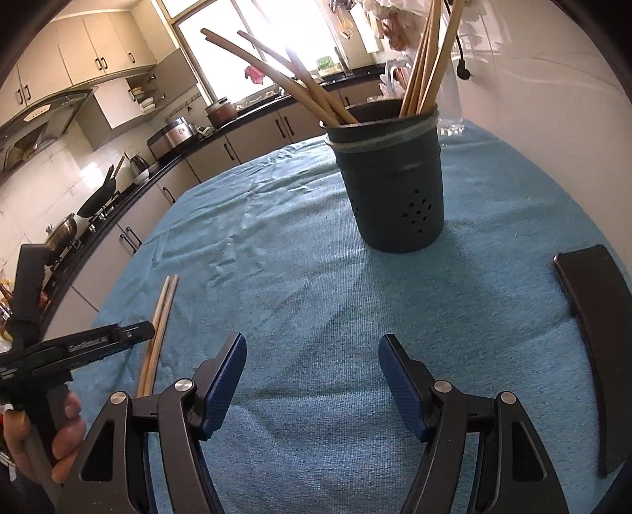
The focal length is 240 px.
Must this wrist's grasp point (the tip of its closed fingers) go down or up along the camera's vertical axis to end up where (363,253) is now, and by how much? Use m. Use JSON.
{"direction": "up", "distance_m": 0.052}

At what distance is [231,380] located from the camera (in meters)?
0.090

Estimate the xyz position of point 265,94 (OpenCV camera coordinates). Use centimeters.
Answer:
(-36.9, -144.6, 154.7)

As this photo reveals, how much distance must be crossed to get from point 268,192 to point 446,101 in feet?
1.063

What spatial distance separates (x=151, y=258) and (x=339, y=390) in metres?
0.384

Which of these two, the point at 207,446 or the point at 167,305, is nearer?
the point at 207,446

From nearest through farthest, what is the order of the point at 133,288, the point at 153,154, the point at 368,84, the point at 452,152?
the point at 452,152
the point at 133,288
the point at 368,84
the point at 153,154

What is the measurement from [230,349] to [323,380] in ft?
0.197

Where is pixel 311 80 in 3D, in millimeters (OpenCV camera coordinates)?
(0, -131, 127)

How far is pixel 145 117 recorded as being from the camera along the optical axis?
135.4 centimetres

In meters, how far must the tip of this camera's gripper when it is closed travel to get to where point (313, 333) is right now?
0.026

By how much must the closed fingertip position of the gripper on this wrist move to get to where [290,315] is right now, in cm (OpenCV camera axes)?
(-1.6, -0.7, 4.2)

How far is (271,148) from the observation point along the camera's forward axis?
4.385 ft

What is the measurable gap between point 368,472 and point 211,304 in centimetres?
18.8

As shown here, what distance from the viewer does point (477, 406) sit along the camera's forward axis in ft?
0.204

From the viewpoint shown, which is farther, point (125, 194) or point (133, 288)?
point (125, 194)

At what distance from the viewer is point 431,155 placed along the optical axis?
4.85 inches

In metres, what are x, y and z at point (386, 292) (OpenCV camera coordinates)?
(0.050, 0.012, 0.157)

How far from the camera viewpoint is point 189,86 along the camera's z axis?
54.19 inches

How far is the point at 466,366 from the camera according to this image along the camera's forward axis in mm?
104

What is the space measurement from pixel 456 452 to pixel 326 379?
0.094 metres

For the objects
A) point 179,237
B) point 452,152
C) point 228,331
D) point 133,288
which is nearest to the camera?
point 228,331

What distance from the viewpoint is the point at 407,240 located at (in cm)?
16.5

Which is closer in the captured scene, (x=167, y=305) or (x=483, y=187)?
(x=483, y=187)

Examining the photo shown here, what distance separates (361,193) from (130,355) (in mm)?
282

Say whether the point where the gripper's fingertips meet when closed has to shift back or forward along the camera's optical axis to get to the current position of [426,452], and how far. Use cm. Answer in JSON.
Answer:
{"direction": "back", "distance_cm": 8.0}

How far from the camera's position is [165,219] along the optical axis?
1.573 ft
